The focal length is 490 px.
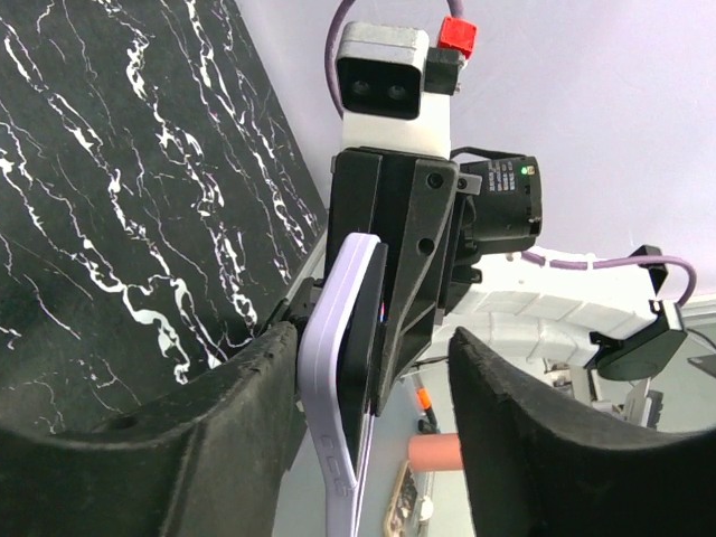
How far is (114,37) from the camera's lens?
0.410 m

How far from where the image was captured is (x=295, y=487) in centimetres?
52.7

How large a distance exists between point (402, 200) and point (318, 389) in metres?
0.132

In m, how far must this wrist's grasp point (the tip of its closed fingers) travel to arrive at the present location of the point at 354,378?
0.017

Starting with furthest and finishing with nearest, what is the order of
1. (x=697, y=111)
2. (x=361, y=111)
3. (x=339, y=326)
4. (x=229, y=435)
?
1. (x=697, y=111)
2. (x=361, y=111)
3. (x=339, y=326)
4. (x=229, y=435)

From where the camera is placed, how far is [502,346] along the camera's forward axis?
47.8cm

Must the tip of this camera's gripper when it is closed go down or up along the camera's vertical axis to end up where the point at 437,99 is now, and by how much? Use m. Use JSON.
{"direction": "up", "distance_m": 0.107}

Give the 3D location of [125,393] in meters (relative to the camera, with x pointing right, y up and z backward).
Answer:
(-0.168, -0.090, -0.355)

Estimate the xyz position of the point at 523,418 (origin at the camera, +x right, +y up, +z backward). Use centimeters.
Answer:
(2.6, -2.4, -7.4)

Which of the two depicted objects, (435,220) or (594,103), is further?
(594,103)

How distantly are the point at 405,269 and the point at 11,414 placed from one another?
24.2 cm

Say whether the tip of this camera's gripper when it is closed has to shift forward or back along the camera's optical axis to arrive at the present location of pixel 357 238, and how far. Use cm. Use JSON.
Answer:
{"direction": "forward", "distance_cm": 2.3}

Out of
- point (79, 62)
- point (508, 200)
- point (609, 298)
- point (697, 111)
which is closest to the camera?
point (508, 200)

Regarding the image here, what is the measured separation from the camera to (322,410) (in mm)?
147

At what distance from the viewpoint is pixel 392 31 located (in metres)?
0.226

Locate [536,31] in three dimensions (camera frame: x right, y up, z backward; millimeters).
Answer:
(218, 289, -581)

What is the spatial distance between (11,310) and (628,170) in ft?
2.288

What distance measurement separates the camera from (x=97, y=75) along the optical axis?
1.267ft

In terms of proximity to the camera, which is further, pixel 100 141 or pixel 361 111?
pixel 100 141

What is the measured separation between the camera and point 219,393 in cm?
8.9

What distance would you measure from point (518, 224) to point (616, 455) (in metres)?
0.306

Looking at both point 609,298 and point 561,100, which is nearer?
point 609,298

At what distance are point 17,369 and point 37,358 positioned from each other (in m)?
0.013

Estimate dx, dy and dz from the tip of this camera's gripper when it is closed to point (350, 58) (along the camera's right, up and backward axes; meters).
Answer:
(-0.007, 0.116, -0.075)

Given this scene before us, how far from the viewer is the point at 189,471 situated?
0.200ft

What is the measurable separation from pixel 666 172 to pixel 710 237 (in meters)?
0.132

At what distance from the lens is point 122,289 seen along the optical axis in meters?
0.369
